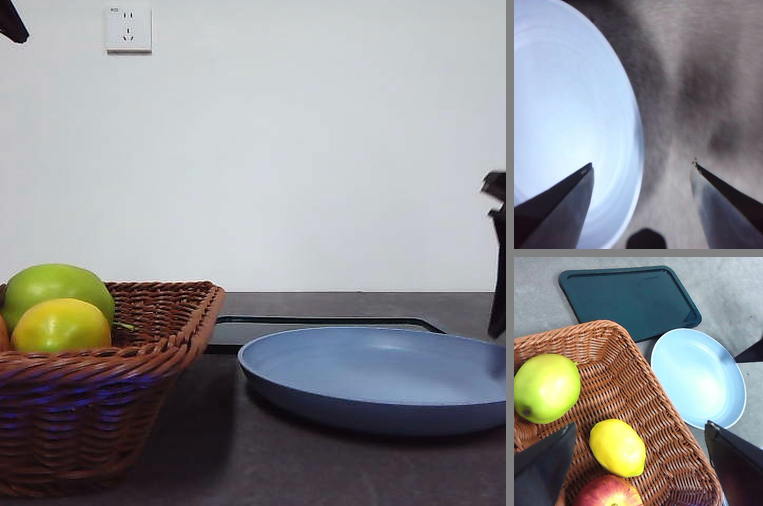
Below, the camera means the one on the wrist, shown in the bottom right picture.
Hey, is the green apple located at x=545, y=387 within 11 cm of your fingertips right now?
No.

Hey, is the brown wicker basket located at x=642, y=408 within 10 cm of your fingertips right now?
No.

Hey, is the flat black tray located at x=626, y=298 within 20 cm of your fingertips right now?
No.

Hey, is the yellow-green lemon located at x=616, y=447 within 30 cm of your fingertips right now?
Yes.

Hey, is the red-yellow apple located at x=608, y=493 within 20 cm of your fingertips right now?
Yes.

